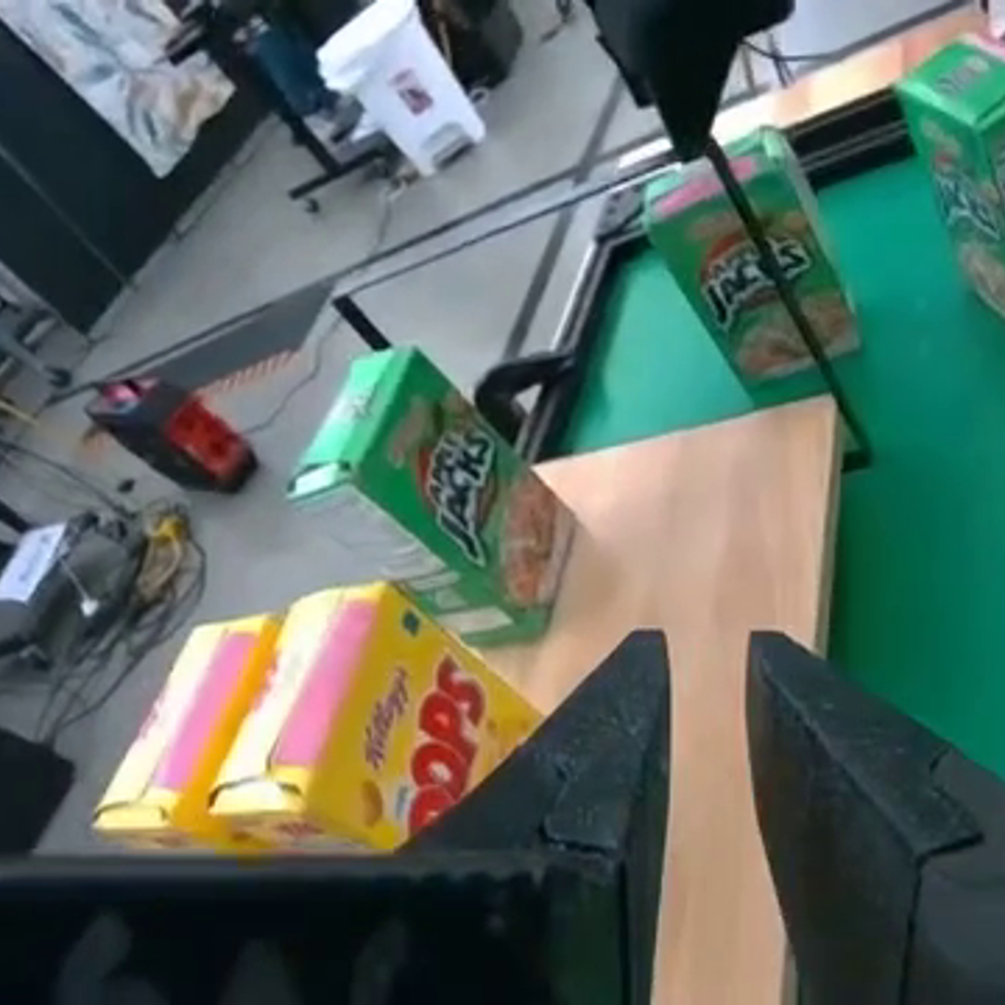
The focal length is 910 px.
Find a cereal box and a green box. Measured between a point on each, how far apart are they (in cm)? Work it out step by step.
Cereal box: pixel (383, 724), depth ≈ 26.7 cm
Green box: pixel (428, 501), depth ≈ 36.7 cm
Difference across the image ≈ 6.8 cm
Depth difference = 36.7 − 26.7 = 10.0 cm
Distance = √(difference across the image² + depth difference²) = √(6.8² + 10.0²) = 12.1 cm
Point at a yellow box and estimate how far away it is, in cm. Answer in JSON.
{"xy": [154, 813], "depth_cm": 26.3}
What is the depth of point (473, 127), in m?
3.783
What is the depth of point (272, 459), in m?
2.906
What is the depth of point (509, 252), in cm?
296.2
